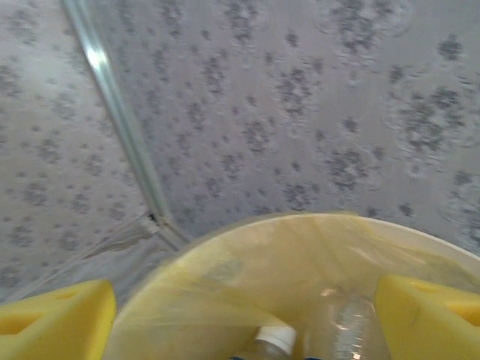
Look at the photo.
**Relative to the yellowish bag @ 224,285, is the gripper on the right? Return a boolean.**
true

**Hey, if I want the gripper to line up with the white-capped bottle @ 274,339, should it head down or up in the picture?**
down

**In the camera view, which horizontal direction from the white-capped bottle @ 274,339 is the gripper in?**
left

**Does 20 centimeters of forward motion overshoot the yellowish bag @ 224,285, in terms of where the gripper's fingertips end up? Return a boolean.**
true

